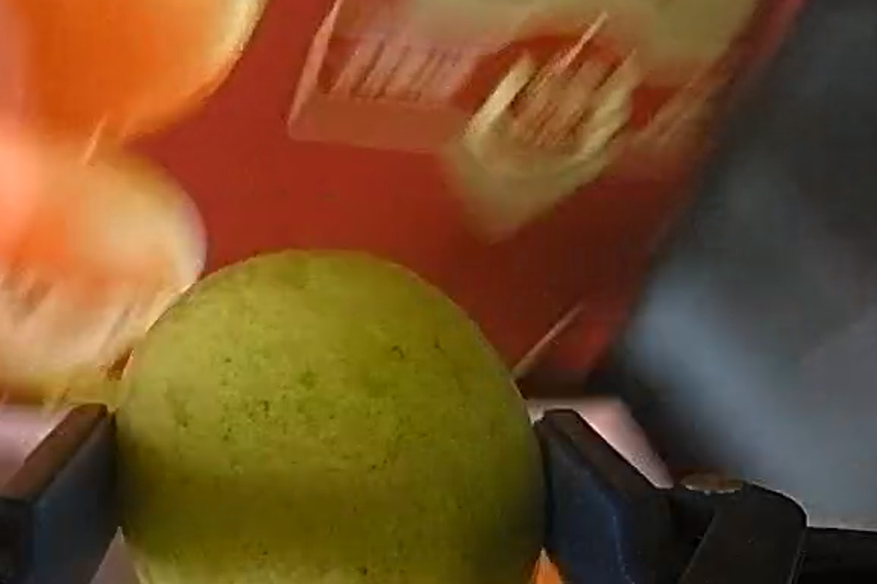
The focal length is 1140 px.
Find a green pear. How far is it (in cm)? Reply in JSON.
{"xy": [328, 445], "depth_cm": 12.1}
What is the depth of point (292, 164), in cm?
24.2
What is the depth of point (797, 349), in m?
0.322
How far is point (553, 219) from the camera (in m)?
0.272
